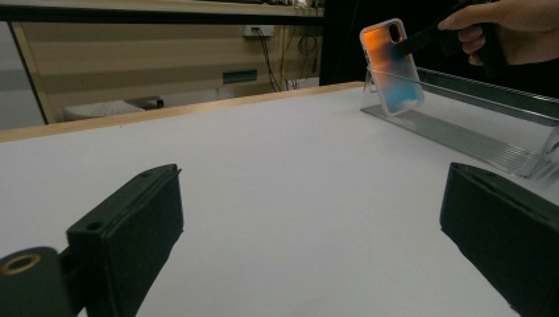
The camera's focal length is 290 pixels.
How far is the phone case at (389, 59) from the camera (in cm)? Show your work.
Real size ≈ 14.3 cm
Edge pixels: (379, 24), (405, 110)
Size in the image = √((405 − 379)² + (110 − 24)²) = 90 px
Distance = focal length × real size / size in the image = 290 × 14.3 / 90 = 46.1 cm
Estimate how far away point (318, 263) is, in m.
0.200
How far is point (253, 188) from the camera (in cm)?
27.4
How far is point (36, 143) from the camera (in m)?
0.321
